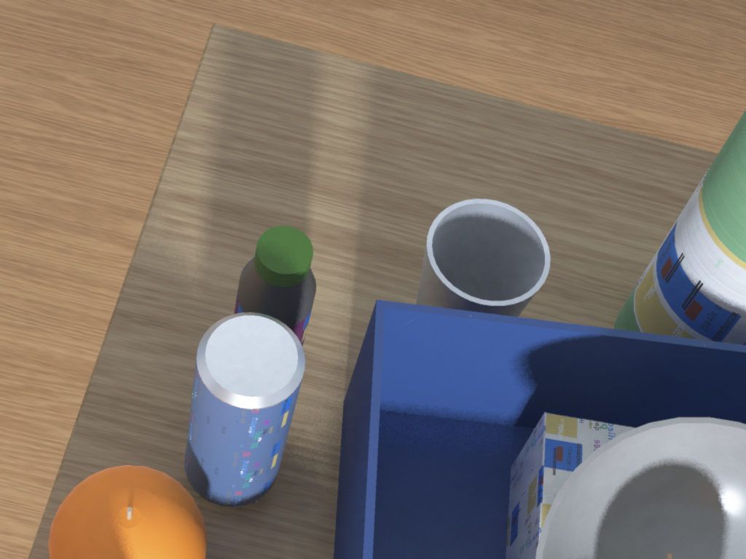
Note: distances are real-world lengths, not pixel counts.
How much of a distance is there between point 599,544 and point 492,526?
10.7 centimetres

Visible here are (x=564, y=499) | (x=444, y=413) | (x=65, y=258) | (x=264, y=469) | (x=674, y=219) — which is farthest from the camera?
(x=65, y=258)

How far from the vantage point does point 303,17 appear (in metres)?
2.01

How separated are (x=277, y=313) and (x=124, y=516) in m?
0.14

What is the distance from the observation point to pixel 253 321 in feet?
2.26

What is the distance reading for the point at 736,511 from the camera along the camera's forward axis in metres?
0.71

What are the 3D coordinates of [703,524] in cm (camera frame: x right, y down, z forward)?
(16.8, 12.5, 71.2)

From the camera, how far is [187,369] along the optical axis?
81.8cm

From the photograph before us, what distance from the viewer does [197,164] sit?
2.933 ft

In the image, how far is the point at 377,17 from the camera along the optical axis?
6.668ft

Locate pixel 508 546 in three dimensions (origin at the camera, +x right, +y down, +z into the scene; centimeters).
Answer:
(7.6, 15.0, 78.1)

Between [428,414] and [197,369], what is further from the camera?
[428,414]

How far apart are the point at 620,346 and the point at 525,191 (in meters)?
0.21

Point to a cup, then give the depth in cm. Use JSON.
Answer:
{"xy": [483, 259], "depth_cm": 82.5}

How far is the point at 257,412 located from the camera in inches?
26.44

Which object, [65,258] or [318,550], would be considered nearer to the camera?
[318,550]

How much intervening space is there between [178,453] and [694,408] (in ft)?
0.97

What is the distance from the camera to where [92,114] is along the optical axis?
6.105 feet
